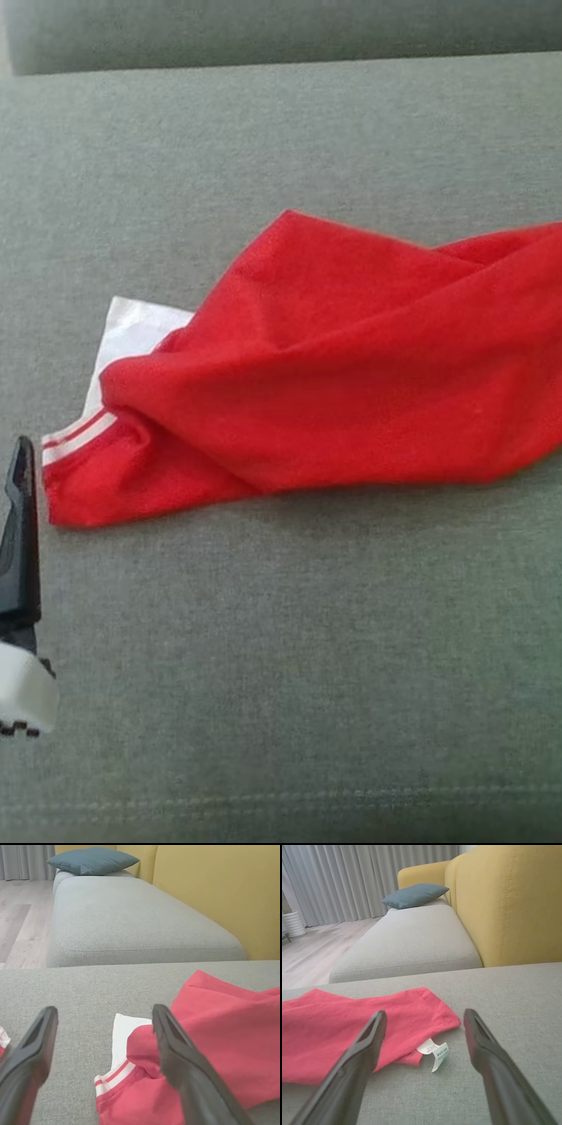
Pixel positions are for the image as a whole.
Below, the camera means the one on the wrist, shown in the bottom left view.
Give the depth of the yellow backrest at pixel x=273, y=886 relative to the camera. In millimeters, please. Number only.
708

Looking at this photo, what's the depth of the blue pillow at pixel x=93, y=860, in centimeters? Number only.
156.8

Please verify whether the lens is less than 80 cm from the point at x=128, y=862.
no

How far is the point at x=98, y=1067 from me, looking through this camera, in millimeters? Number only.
245

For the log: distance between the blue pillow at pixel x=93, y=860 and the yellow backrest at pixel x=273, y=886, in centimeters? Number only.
121.0

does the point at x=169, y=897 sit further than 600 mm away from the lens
yes

